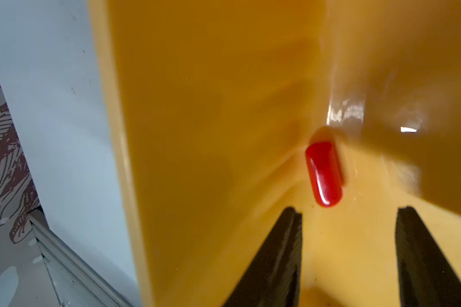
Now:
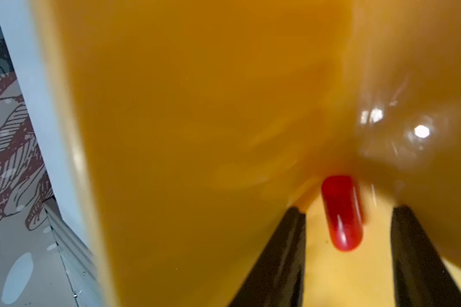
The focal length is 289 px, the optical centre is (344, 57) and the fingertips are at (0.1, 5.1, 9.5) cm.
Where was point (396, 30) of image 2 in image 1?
[363, 11]
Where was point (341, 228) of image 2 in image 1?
[323, 186]
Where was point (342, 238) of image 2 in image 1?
[324, 194]
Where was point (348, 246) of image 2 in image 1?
[330, 202]
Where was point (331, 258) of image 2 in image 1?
[318, 220]
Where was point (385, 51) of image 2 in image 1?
[356, 30]
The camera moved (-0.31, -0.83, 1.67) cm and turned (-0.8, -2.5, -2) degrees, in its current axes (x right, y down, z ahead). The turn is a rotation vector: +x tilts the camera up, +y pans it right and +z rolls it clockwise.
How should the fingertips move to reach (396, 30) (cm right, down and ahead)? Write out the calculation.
In image 1: (363, 11)
Lens distortion: small, but non-square pixels can throw off triangulation
Depth ≈ 7.9 cm
Right of the camera = (x - centre x) × depth / focal length = (396 - 344) × 7.9 / 289 = 1.4 cm
Down from the camera = (y - centre y) × depth / focal length = (30 - 57) × 7.9 / 289 = -0.7 cm
Offset = (right, down, depth) - fingertips = (1.4, -0.7, 7.9) - (0.1, 5.1, 9.5) = (1.3, -5.8, -1.6) cm
Between the fingers? no
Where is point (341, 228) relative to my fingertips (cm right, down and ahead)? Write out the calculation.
In image 1: (323, 186)
Lens distortion: small
Without the rotation = (323, 186) rotated by (0.8, 2.5, 2) degrees = (331, 180)
Disparity in y = 180 - 228 = -48 px
Pixels from centre = 180 - 57 = 123 px
Depth = (focal length × move down - pixels from centre × move ahead) / disparity = (289 × (-0.83) - 123 × 1.67) / (-48) = (-239.87 - 205.41) / (-48) = -445.28 / (-48) = 9.3 cm
Right of the camera ≈ -0.1 cm
Down from the camera ≈ 5.1 cm
Offset = (right, down, depth) - fingertips = (-0.1, 5.1, 9.3) - (0.1, 5.1, 9.5) = (-0.2, 0.0, -0.2) cm
Between the fingers? yes
